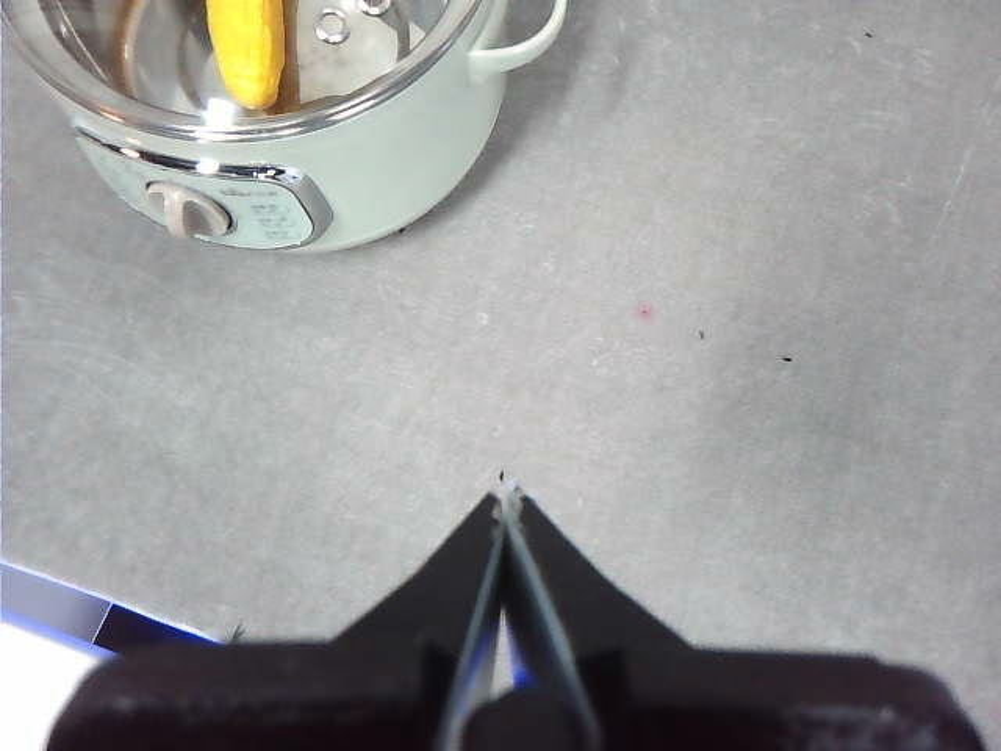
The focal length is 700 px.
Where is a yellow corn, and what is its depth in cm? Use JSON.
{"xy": [244, 27], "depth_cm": 37.1}
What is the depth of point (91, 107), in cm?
31.2
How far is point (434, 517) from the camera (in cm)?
39.9
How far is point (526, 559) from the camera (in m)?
0.101
